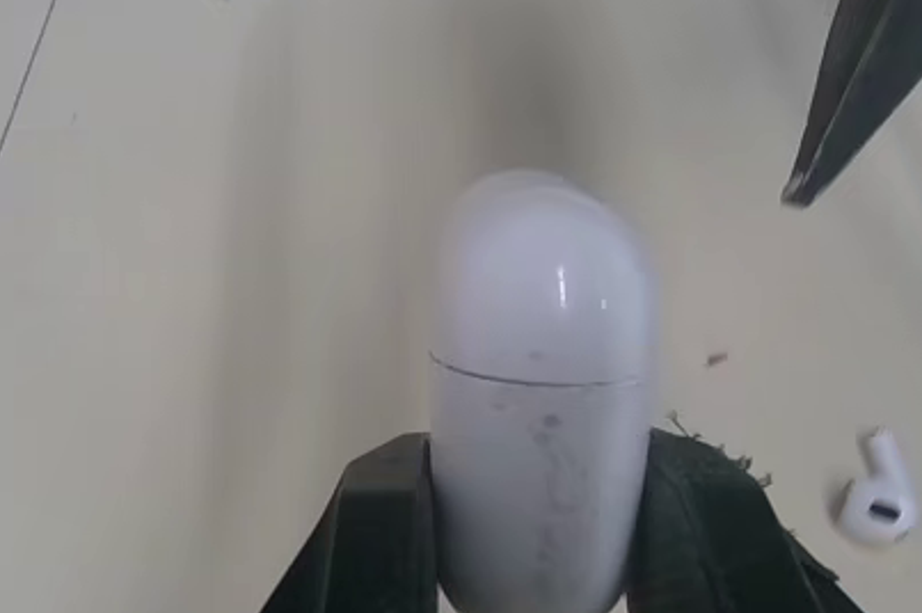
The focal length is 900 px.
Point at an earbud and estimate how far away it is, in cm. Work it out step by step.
Pixel: (877, 518)
Opposite edges: (854, 480), (913, 498)
Size in the image = sqrt((913 - 854)**2 + (498 - 480)**2) = 62 px
Actual size ~ 1.4 cm
Distance from the camera = focal length * actual size / size in the image = 900 * 1.4 / 62 = 20.3 cm
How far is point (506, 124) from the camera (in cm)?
29.7
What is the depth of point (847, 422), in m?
0.23
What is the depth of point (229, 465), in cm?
23.5
